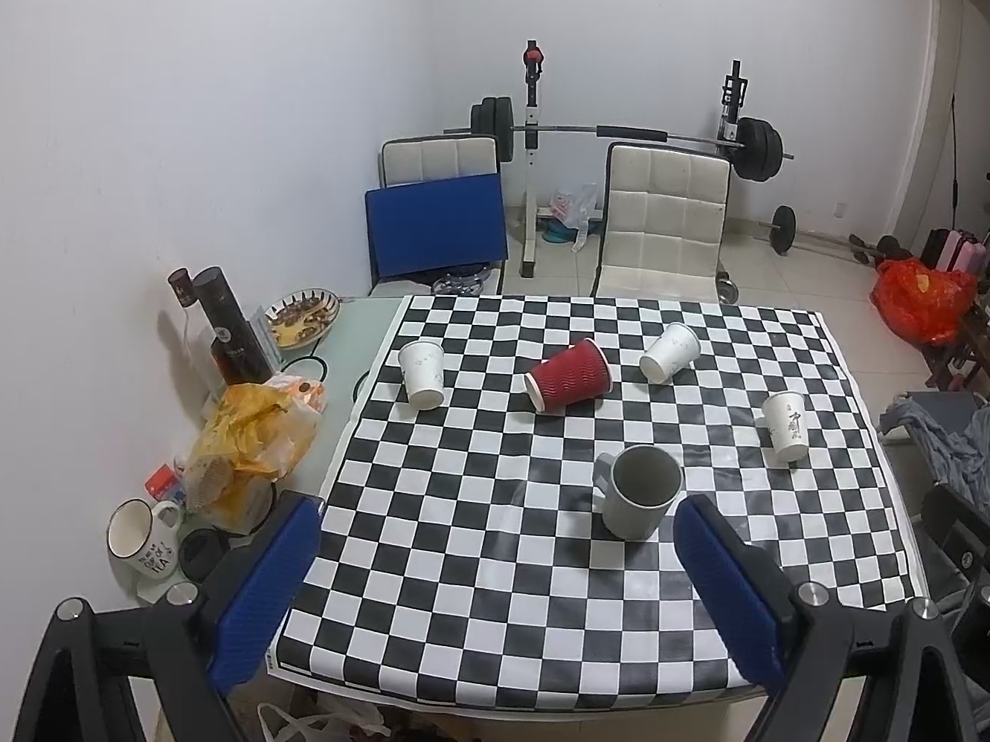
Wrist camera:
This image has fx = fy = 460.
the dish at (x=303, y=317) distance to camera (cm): 85.6
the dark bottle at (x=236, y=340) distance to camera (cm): 61.3
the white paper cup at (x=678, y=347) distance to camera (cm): 67.4
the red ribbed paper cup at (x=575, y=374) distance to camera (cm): 63.9
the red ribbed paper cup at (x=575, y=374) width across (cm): 7.3
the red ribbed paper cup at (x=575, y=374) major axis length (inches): 4.7
